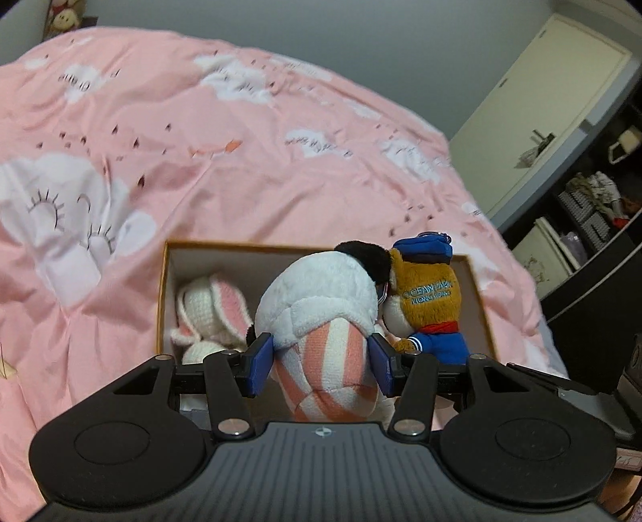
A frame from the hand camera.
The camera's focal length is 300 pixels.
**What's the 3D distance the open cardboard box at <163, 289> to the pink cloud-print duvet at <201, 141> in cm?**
32.3 cm

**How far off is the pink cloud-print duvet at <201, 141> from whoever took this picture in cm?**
42.1 cm

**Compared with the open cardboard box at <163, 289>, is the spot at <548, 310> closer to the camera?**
no

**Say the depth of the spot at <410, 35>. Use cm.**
156.1 cm

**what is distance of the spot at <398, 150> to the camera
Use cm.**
79.0 cm

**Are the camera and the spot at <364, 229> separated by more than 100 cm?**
no

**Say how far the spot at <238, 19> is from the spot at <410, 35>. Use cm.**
116.1 cm

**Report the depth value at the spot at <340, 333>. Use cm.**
13.5 cm

